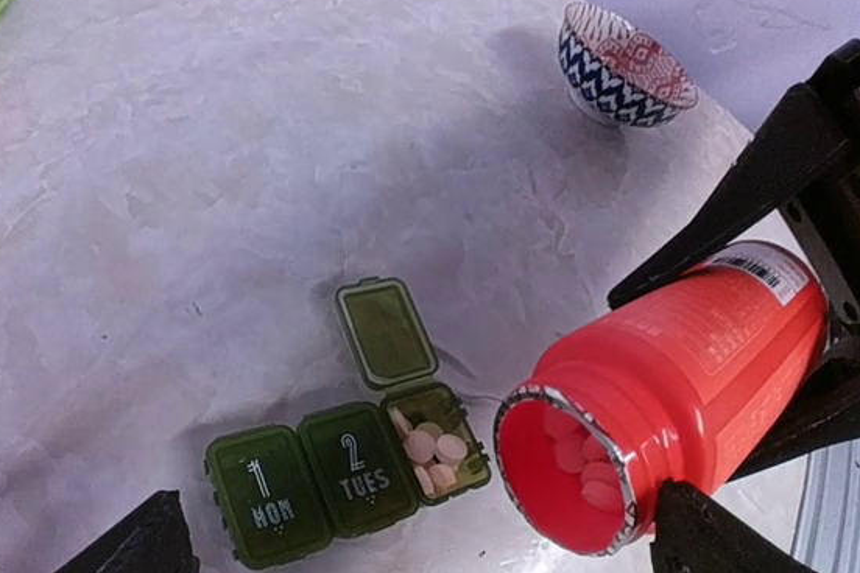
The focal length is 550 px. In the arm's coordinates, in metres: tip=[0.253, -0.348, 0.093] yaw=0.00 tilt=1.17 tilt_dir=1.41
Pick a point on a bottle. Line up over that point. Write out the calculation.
Bottle: pixel (667, 390)
Where the gripper would land: (330, 568)
Offset right in the image ≈ 0.041 m
Offset up in the image ≈ 0.019 m
Image right, in the arm's axes = (cos(yaw), sin(yaw)) = (cos(0.00), sin(0.00)) = (1.000, 0.000)
Image up, in the arm's axes = (-sin(yaw), cos(yaw)) = (0.000, 1.000)
Move = offset right * image right + offset up * image up = 0.041 * (1.000, 0.000) + 0.019 * (0.000, 1.000) = (0.041, 0.019) m
Goal = tip + move = (0.253, -0.348) + (0.041, 0.019) = (0.294, -0.329) m
Distance to move = sqrt(0.041^2 + 0.019^2) = 0.045 m
Lined up already (within 0.02 m)? 0.045 >= 0.02, so no
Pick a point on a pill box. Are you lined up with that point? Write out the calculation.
Pill box: pixel (313, 485)
Where the gripper would land: (330, 568)
Offset right in the image ≈ -0.010 m
Offset up in the image ≈ 0.022 m
Image right, in the arm's axes = (cos(yaw), sin(yaw)) = (cos(0.00), sin(0.00)) = (1.000, 0.000)
Image up, in the arm's axes = (-sin(yaw), cos(yaw)) = (0.000, 1.000)
Move = offset right * image right + offset up * image up = -0.010 * (1.000, 0.000) + 0.022 * (0.000, 1.000) = (-0.010, 0.022) m
Goal = tip + move = (0.253, -0.348) + (-0.010, 0.022) = (0.243, -0.326) m
Distance to move = sqrt((-0.010)^2 + 0.022^2) = 0.024 m
Lined up (within 0.02 m)? 0.024 >= 0.02, so no
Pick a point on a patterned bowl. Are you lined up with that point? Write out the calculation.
Patterned bowl: pixel (625, 80)
Where the gripper would land: (330, 568)
Offset right in the image ≈ 0.153 m
Offset up in the image ≈ 0.265 m
Image right, in the arm's axes = (cos(yaw), sin(yaw)) = (cos(0.00), sin(0.00)) = (1.000, 0.000)
Image up, in the arm's axes = (-sin(yaw), cos(yaw)) = (0.000, 1.000)
Move = offset right * image right + offset up * image up = 0.153 * (1.000, 0.000) + 0.265 * (0.000, 1.000) = (0.153, 0.265) m
Goal = tip + move = (0.253, -0.348) + (0.153, 0.265) = (0.406, -0.083) m
Distance to move = sqrt(0.153^2 + 0.265^2) = 0.306 m
Lined up (within 0.02 m)? 0.306 >= 0.02, so no
